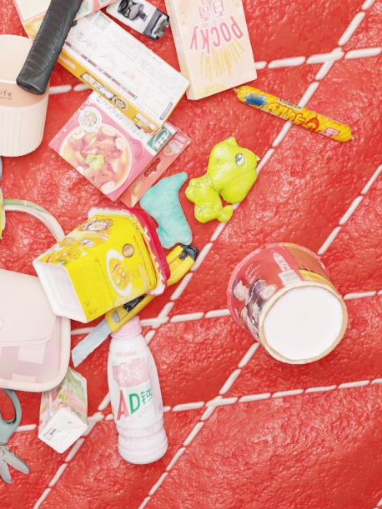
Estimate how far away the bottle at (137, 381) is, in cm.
100.5
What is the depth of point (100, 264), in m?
0.840
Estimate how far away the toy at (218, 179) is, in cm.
93.3
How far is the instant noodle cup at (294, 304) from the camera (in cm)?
95.6
